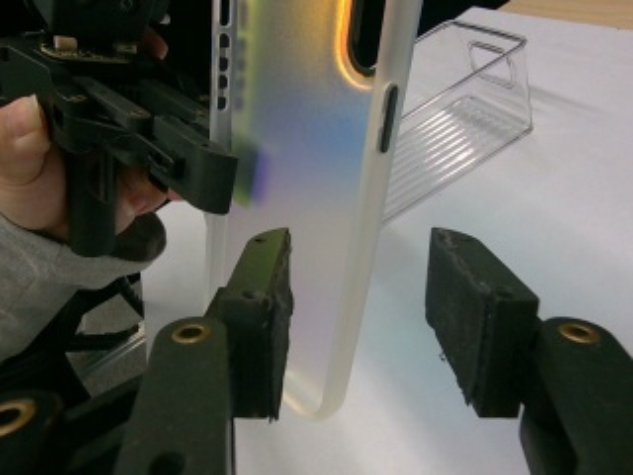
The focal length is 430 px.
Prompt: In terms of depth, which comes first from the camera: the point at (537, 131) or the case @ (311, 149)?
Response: the case @ (311, 149)

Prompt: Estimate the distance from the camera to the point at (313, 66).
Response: 12.1 cm

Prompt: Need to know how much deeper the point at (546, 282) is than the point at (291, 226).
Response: 9.8 cm

